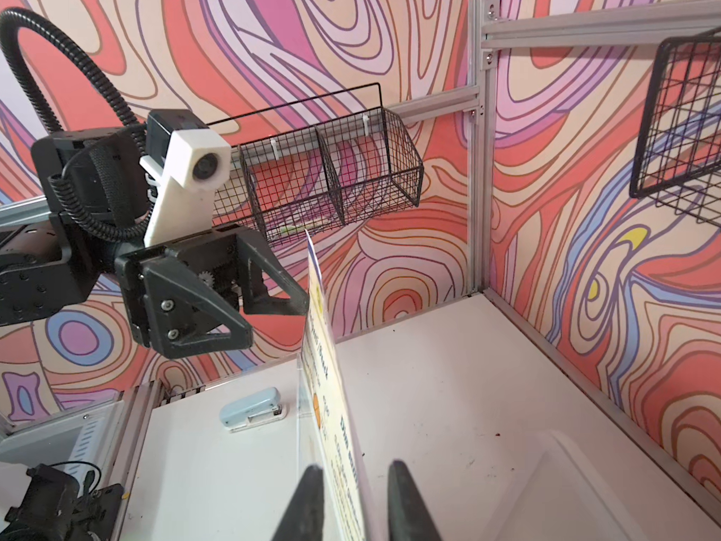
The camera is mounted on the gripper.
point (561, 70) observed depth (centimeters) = 50
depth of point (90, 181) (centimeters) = 24
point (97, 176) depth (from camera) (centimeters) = 24
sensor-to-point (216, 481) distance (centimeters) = 53
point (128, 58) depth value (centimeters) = 50
